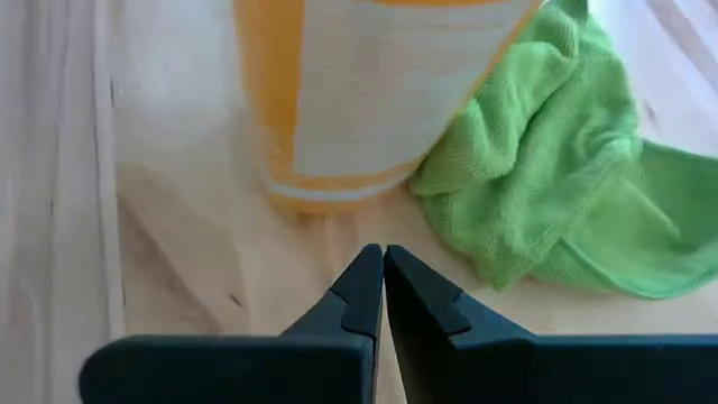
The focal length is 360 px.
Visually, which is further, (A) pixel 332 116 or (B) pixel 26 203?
(B) pixel 26 203

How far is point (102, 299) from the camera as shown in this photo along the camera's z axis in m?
0.14

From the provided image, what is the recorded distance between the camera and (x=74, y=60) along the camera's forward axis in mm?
179

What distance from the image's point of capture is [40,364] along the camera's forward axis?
13.2cm

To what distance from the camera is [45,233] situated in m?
0.15

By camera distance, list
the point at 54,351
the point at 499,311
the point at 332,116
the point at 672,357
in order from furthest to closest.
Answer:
the point at 499,311 → the point at 54,351 → the point at 332,116 → the point at 672,357

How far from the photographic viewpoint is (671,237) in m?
0.19

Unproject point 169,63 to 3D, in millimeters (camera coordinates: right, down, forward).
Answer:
(-97, -73, 189)

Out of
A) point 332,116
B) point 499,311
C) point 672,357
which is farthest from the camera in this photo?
point 499,311

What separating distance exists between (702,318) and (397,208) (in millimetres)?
173

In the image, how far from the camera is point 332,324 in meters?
0.06

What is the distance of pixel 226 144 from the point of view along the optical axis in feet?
0.58

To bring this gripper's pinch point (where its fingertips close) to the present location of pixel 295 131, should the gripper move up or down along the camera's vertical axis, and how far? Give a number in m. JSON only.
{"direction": "up", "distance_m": 0.040}

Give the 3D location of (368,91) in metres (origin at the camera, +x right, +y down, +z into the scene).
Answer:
(0.003, -0.029, 0.096)

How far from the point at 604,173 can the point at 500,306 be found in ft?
0.25

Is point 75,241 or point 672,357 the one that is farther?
point 75,241

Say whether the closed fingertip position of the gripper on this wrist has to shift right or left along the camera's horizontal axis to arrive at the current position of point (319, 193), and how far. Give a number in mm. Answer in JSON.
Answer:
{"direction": "left", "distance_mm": 26}

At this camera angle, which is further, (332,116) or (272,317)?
(272,317)

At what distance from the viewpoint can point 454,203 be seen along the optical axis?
0.16 metres

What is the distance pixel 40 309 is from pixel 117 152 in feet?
0.23

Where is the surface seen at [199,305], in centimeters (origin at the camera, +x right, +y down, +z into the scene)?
(-6.4, 4.2, 14.9)

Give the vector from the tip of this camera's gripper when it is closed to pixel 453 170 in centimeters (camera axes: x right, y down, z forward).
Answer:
(3.1, -3.3, 4.7)

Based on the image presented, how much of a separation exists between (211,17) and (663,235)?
27.6cm

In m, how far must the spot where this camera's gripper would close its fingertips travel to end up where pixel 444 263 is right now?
0.07

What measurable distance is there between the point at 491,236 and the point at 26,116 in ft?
0.70

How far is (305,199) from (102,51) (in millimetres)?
135

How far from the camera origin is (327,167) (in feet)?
0.43
